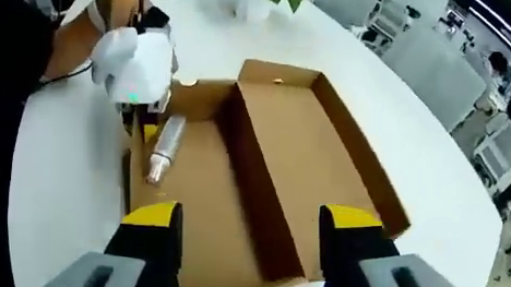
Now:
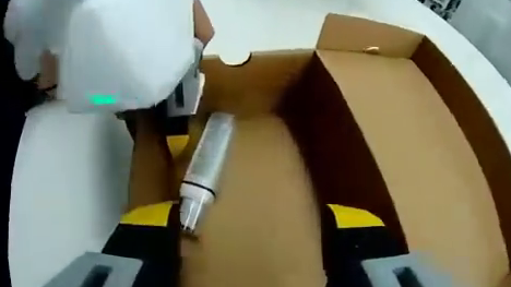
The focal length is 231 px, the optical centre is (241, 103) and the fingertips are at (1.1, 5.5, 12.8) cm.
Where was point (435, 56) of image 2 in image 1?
[327, 89]
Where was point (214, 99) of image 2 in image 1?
[175, 105]
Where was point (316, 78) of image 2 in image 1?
[237, 98]
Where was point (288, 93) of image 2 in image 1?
[222, 106]
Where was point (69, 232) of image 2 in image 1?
[64, 204]
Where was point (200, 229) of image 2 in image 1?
[160, 184]
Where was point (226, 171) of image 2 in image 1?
[178, 151]
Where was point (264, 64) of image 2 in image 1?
[206, 87]
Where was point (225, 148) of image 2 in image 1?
[179, 137]
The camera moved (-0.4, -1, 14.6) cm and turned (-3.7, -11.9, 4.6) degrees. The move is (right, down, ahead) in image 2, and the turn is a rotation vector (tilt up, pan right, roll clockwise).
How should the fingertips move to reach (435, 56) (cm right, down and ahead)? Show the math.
In image 1: (327, 89)
Lens distortion: too large to triangulate
Depth by eye ≈ 19.6 cm
Right of the camera ≈ 22.8 cm
Down from the camera ≈ -5.6 cm
From the fingertips = (right, down, depth) - fingertips = (22.8, -5.6, 19.6) - (1.1, 5.5, 12.8) = (21.7, -11.1, 6.8) cm
Is that point where the fingertips would close? no
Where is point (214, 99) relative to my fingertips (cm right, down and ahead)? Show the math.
In image 1: (175, 105)
Lens distortion: too large to triangulate
Depth by eye ≈ 23.2 cm
Right of the camera = (x - centre x) · depth / focal length = (214 - 241) · 23.2 / 231 = -2.7 cm
Down from the camera = (y - centre y) · depth / focal length = (99 - 103) · 23.2 / 231 = -0.4 cm
From the fingertips = (right, down, depth) - fingertips = (-2.7, -0.4, 23.2) - (1.1, 5.5, 12.8) = (-3.8, -5.9, 10.4) cm
Is that point where the fingertips would close? no
